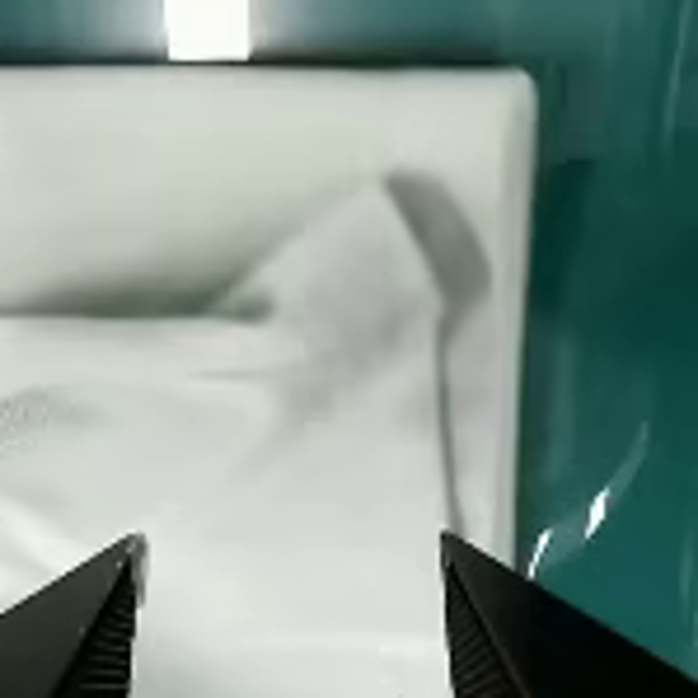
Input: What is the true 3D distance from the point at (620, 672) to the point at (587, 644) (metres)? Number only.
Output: 0.008
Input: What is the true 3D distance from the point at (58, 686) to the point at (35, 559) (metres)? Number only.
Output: 0.160
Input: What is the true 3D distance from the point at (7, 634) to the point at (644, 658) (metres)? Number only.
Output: 0.074
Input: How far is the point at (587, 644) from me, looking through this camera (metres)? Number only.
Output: 0.131
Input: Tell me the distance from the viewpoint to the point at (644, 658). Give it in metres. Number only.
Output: 0.124
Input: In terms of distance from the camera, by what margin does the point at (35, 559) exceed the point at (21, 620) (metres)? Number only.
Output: 0.142
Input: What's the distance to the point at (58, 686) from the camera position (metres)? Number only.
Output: 0.118
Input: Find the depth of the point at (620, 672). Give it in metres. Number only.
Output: 0.123
